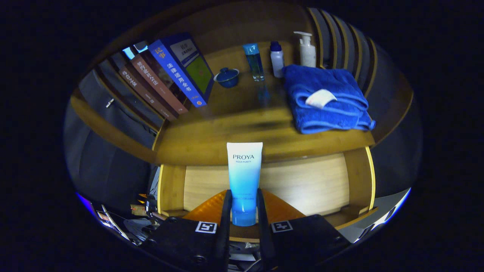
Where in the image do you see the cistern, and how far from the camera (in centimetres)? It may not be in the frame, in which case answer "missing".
missing
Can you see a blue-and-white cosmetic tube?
yes
